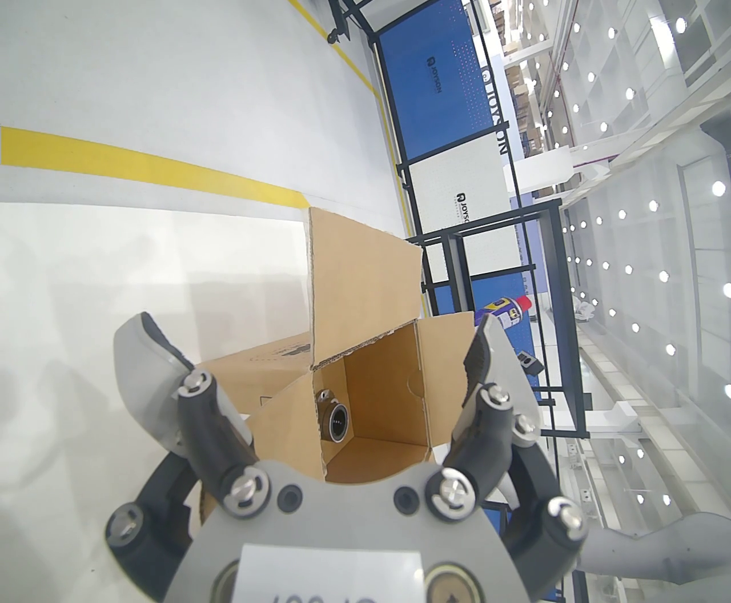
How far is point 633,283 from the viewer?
3889 millimetres

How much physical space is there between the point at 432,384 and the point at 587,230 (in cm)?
588.1

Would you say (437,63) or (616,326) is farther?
(616,326)

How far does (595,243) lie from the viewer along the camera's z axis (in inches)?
177.12

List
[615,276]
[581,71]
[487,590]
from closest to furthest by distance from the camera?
1. [487,590]
2. [581,71]
3. [615,276]

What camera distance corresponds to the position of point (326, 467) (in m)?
0.46

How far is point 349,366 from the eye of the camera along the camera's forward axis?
0.53m

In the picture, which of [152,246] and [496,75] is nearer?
[152,246]

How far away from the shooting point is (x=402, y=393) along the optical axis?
48.7cm

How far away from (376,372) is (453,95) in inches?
130.09

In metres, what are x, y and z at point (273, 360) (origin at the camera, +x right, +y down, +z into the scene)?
(-0.073, 0.052, 0.262)

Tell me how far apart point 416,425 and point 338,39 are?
10.263 ft

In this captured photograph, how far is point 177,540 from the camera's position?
67mm

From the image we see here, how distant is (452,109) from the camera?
270.6 centimetres

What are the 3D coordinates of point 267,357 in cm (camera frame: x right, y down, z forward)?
(-8.5, 5.3, 28.4)

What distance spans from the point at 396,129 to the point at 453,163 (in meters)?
0.81

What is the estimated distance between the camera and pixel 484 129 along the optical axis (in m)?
2.58
